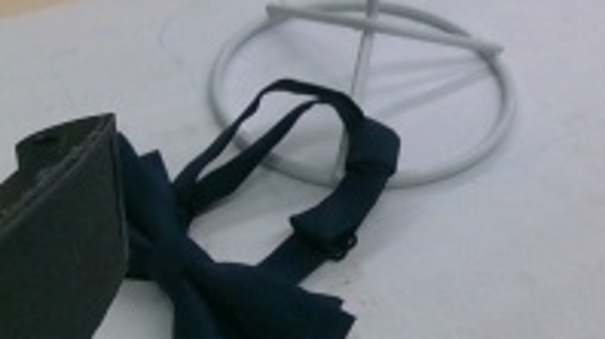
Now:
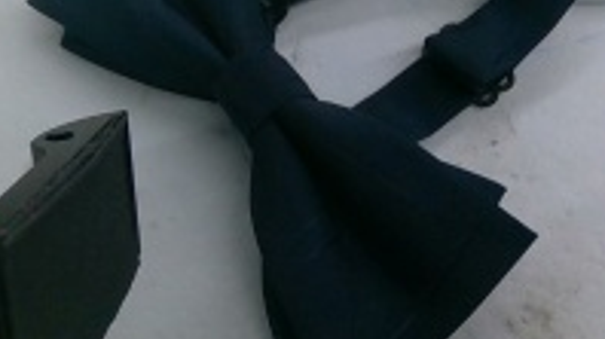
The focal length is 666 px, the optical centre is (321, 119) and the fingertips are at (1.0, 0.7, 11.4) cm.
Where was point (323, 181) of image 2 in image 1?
[220, 310]
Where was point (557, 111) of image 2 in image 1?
[391, 258]
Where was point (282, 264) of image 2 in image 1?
out of view
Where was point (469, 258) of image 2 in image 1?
out of view
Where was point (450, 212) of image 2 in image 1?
[303, 316]
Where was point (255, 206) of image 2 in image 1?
out of view
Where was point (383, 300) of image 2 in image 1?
out of view
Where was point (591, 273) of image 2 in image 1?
out of view
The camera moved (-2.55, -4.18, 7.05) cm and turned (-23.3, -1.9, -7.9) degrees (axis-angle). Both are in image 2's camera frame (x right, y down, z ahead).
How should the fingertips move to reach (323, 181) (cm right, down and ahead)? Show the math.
Match in image 1: (220, 310)
Lens distortion: small
With the camera's turn undone = (220, 310) rotated by (23.3, 1.9, 7.9) degrees = (239, 21)
Disparity in y = 21 - 181 = -160 px
Pixels from centre = 21 - 119 = -98 px
Depth = (focal length × move down - pixels from centre × move ahead) / disparity = (666 × (-4.18) - (-98) × 7.05) / (-160) = (-2783.88 - (-690.9)) / (-160) = -2092.98 / (-160) = 13.1 cm
Right of the camera = (x - centre x) × depth / focal length = (323 - 321) × 13.1 / 666 = 0.0 cm
Down from the camera = (y - centre y) × depth / focal length = (181 - 119) × 13.1 / 666 = 1.2 cm
Offset = (right, down, depth) - fingertips = (0.0, 1.2, 13.1) - (1.0, 0.7, 11.4) = (-1.0, 0.5, 1.7) cm
Between the fingers? no
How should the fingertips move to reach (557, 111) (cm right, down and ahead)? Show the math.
Match in image 1: (391, 258)
Lens distortion: small
With the camera's turn undone = (391, 258) rotated by (23.3, 1.9, 7.9) degrees = (412, -6)
Disparity in x = 412 - 557 = -145 px
Pixels from centre = 412 - 321 = 91 px
Depth = (focal length × move right - pixels from centre × move ahead) / disparity = (666 × (-2.55) - 91 × 7.05) / (-145) = (-1698.3 - 641.55) / (-145) = -2339.85 / (-145) = 16.1 cm
Right of the camera = (x - centre x) × depth / focal length = (557 - 321) × 16.1 / 666 = 5.7 cm
Down from the camera = (y - centre y) × depth / focal length = (111 - 119) × 16.1 / 666 = -0.2 cm
Offset = (right, down, depth) - fingertips = (5.7, -0.2, 16.1) - (1.0, 0.7, 11.4) = (4.7, -0.9, 4.7) cm
Between the fingers? no
